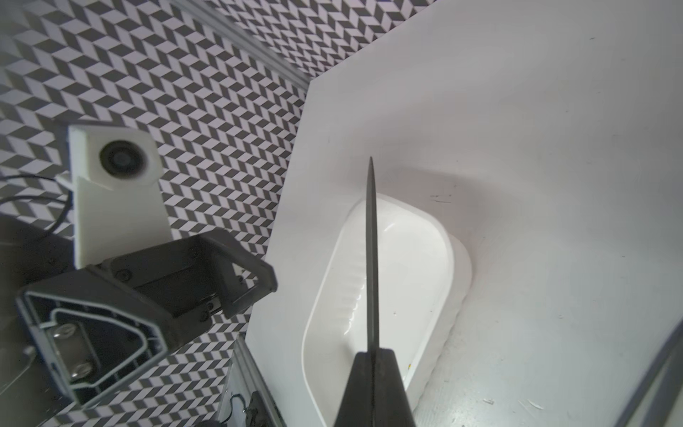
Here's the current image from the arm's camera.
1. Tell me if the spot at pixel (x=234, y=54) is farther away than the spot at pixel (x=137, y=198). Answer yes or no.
Yes
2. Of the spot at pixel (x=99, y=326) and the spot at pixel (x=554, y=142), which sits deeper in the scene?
spot at pixel (x=554, y=142)
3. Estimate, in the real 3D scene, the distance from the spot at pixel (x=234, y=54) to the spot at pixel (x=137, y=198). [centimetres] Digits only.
59.0
